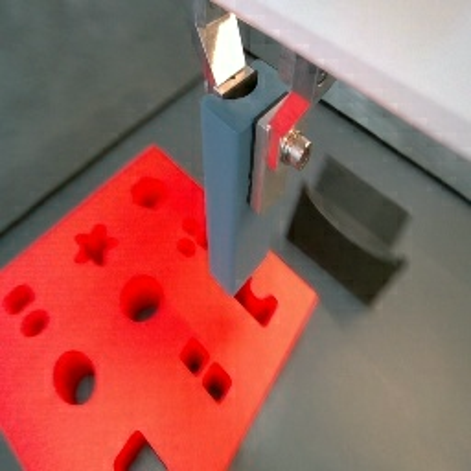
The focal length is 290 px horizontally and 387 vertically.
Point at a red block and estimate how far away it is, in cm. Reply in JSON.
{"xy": [122, 293], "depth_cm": 26.1}
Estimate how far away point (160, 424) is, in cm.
21.6
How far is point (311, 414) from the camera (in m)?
0.277
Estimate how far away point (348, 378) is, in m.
0.296
